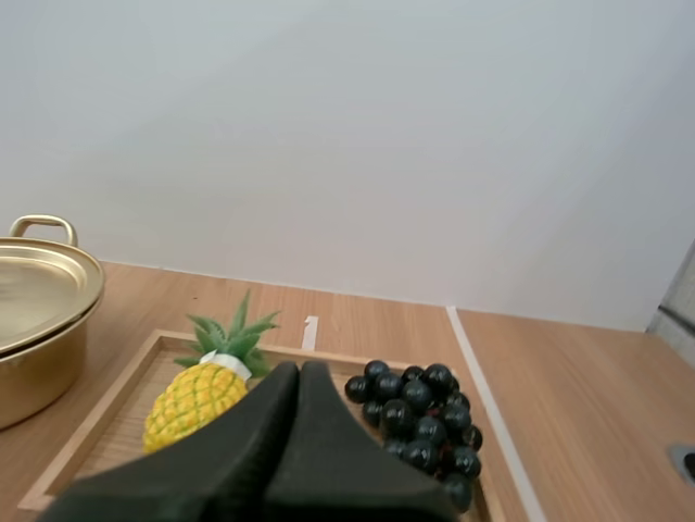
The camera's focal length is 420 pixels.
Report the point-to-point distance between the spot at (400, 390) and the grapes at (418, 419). The vector from the spot at (400, 390) to the grapes at (418, 419) has a length of 29 mm.
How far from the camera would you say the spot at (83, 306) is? The distance between the lens and the spot at (83, 306) is 283 mm.
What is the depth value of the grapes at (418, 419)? The grapes at (418, 419) is at a depth of 267 mm.
